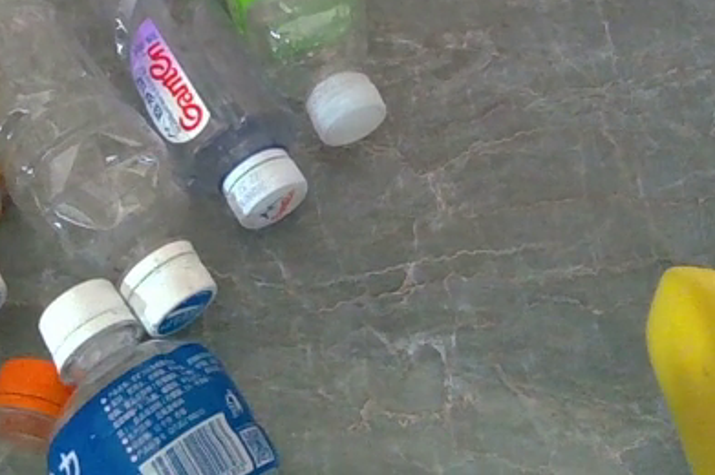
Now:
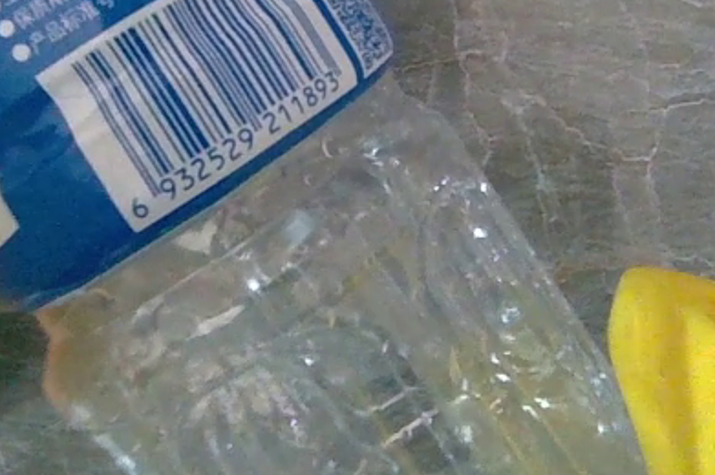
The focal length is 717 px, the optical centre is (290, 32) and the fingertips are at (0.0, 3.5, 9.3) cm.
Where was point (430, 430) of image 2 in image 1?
out of view
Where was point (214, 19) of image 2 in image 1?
[199, 442]
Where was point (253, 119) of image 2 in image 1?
out of view
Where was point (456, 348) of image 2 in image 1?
out of view
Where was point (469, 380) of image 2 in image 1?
out of view
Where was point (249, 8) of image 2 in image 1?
[212, 438]
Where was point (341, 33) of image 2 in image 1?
[247, 448]
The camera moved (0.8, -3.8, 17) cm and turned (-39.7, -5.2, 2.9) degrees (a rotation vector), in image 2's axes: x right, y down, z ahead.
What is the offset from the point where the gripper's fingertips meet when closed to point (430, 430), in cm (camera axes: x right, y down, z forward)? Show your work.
In image 1: out of view, so can't triangulate
Depth by eye ≈ 11.9 cm
Right of the camera = (x - centre x) * depth / focal length = (430 - 290) * 11.9 / 717 = 2.3 cm
Down from the camera = (y - centre y) * depth / focal length = (430 - 32) * 11.9 / 717 = 6.6 cm
From the fingertips = (right, down, depth) - fingertips = (2.3, 6.6, 11.9) - (0.0, 3.5, 9.3) = (2.3, 3.1, 2.6) cm
Between the fingers? no
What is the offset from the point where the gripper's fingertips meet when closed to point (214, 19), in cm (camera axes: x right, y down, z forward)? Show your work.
In image 1: (199, 442)
Lens distortion: too large to triangulate
Depth by eye ≈ 7.5 cm
Right of the camera = (x - centre x) * depth / focal length = (214 - 290) * 7.5 / 717 = -0.8 cm
Down from the camera = (y - centre y) * depth / focal length = (19 - 32) * 7.5 / 717 = -0.1 cm
From the fingertips = (right, down, depth) - fingertips = (-0.8, -0.1, 7.5) - (0.0, 3.5, 9.3) = (-0.8, -3.6, -1.8) cm
Between the fingers? no
